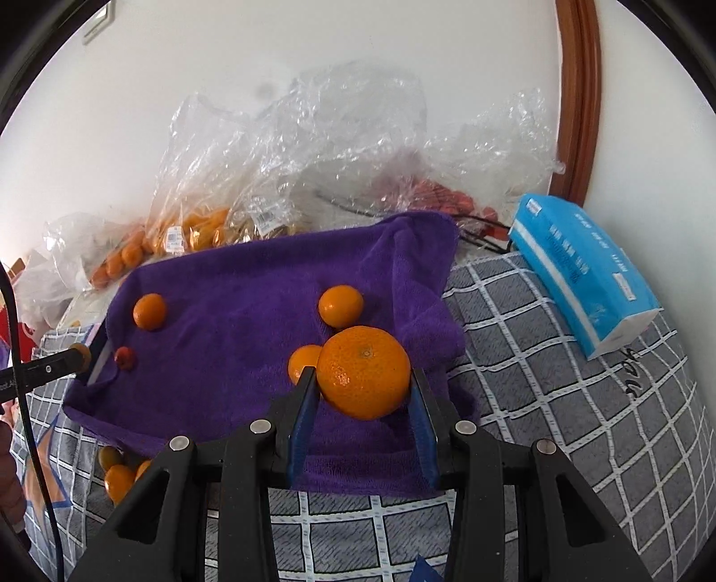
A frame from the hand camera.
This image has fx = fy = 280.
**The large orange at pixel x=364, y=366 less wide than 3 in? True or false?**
true

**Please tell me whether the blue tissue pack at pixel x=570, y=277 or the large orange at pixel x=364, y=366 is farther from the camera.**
the blue tissue pack

